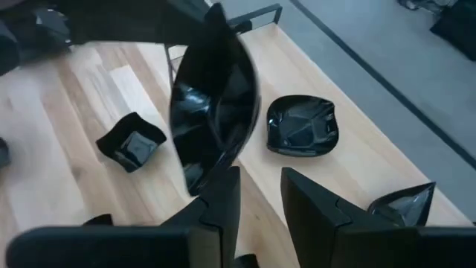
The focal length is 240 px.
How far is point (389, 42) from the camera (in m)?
1.996
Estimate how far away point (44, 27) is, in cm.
47.5
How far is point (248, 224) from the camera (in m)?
0.398
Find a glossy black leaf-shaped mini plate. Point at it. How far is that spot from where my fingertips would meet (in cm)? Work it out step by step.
Where the fingertips would meet: pixel (261, 176), depth ~ 10.9 cm
Glossy black leaf-shaped mini plate: pixel (303, 129), depth ~ 28.8 cm
Ahead = object depth - fingertip depth = 28.8 - 10.9 = 17.9 cm
Right of the fingertips ~ 6.7 cm
Down from the fingertips ~ -2.5 cm
Straight-line distance = sqrt(ahead**2 + right**2 + down**2) = sqrt(17.9**2 + 6.7**2 + (-2.5)**2) = 19.3 cm
